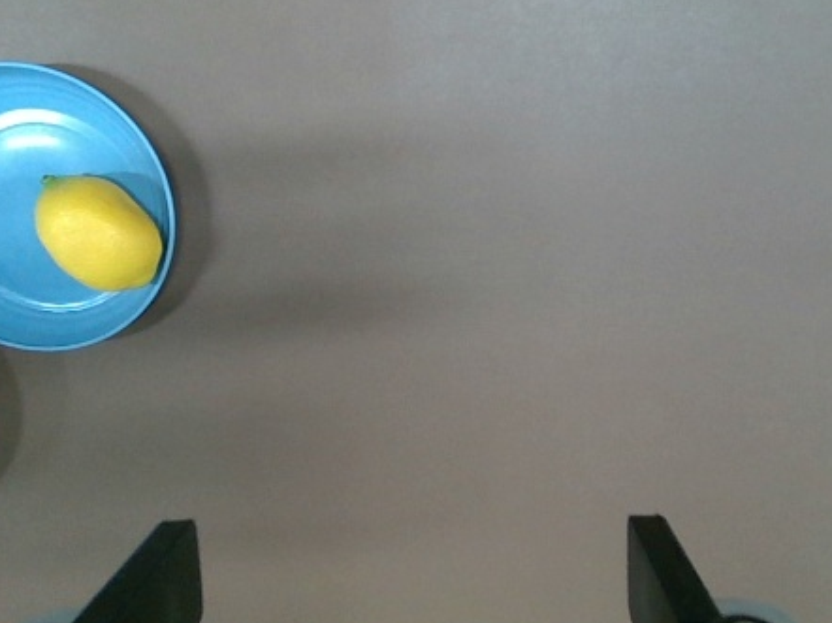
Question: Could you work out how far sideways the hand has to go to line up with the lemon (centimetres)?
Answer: 21.8 cm to the left

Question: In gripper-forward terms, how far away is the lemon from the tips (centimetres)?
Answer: 29.9 cm

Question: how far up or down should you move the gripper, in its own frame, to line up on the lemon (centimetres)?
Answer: 4.8 cm up

